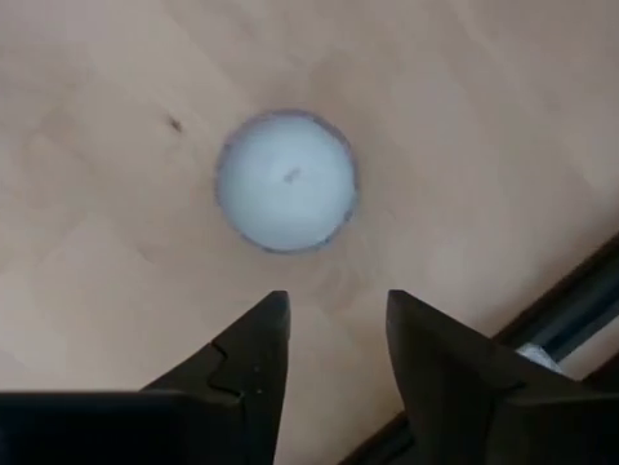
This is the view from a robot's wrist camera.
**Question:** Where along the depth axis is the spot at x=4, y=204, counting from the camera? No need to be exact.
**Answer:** 21 centimeters

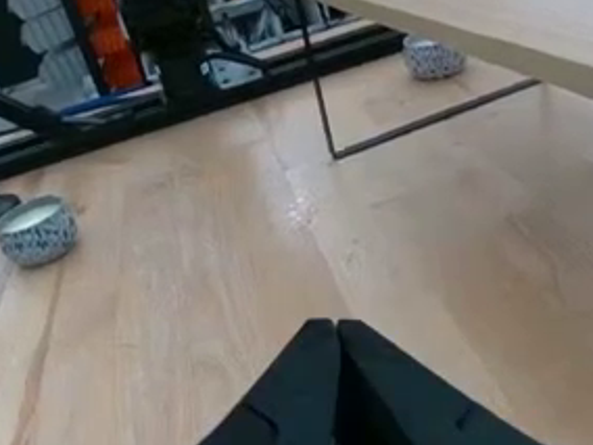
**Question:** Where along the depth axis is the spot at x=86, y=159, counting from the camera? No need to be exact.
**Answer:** 74 centimeters

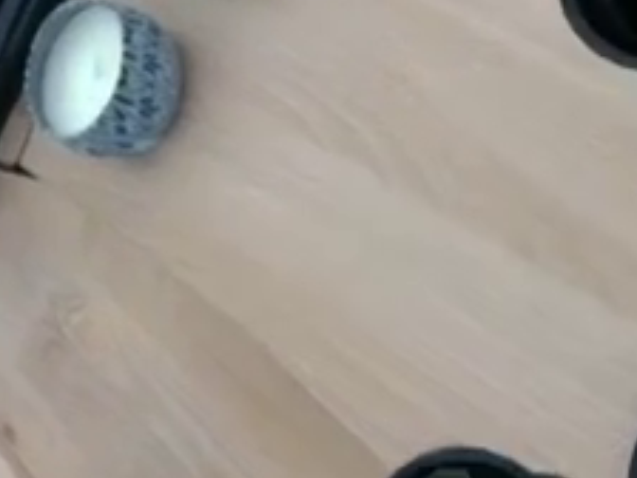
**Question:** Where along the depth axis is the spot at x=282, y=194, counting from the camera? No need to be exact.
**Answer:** 37 centimeters

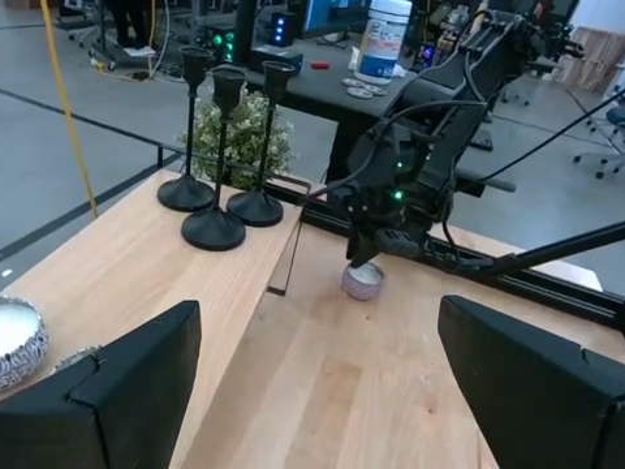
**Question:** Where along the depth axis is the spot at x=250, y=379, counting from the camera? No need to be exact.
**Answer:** 48 centimeters

